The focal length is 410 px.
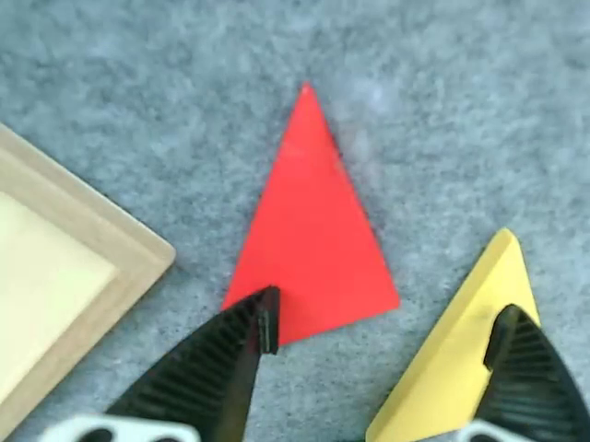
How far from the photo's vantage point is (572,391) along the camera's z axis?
0.083 metres

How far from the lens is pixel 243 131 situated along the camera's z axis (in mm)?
105

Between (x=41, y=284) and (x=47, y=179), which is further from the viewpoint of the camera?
(x=41, y=284)

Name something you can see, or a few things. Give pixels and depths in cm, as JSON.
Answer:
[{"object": "yellow triangle", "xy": [461, 340], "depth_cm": 12.7}, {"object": "red triangle", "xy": [313, 239], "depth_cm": 11.7}]

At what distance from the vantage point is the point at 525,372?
88 millimetres

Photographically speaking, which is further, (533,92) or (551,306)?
(551,306)

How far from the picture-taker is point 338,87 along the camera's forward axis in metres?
0.100

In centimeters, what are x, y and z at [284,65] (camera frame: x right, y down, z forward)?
(-0.5, -3.7, 9.8)

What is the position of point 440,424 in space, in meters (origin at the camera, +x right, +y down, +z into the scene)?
(0.047, 0.071, 0.145)

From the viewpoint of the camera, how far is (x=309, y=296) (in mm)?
126

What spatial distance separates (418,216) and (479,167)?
0.021 metres

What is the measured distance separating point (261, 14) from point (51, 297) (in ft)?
0.333

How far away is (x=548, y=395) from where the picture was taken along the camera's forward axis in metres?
0.082

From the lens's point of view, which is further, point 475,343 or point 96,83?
point 475,343

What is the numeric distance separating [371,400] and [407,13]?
0.417 ft

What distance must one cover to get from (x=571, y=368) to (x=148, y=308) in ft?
0.478

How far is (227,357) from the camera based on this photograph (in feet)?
0.307

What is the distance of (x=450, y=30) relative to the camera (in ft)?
0.312
